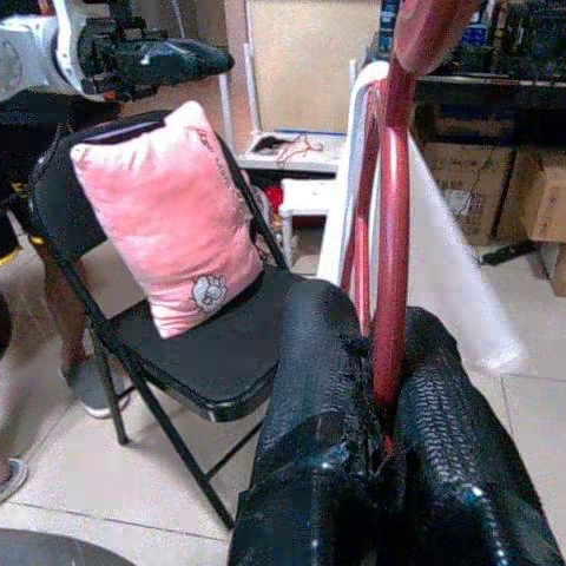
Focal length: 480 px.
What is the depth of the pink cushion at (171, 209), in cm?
85.9
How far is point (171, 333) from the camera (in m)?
0.880
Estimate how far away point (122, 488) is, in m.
1.024
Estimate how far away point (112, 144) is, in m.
0.802
